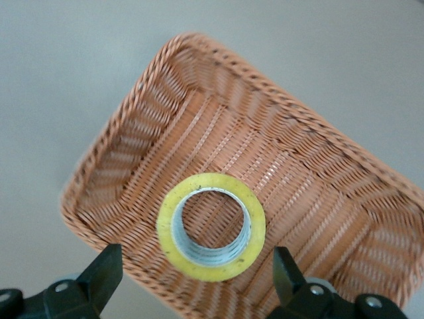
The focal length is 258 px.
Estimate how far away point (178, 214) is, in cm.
28.6
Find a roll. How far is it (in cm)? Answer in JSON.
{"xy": [195, 265], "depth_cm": 26.6}
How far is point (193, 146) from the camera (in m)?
0.319
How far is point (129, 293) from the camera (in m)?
0.326
